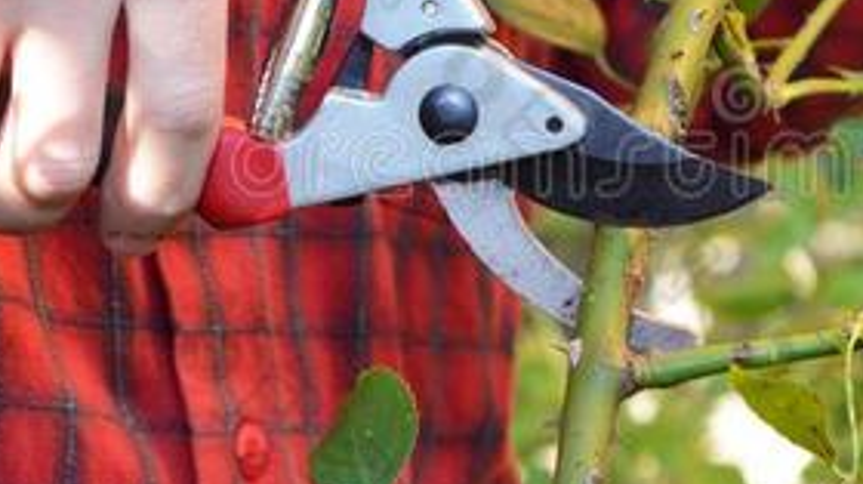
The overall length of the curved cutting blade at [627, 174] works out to 2 in.
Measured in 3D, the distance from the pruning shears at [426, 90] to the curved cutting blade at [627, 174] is 2 in.
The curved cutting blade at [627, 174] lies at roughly 36 in from the camera.
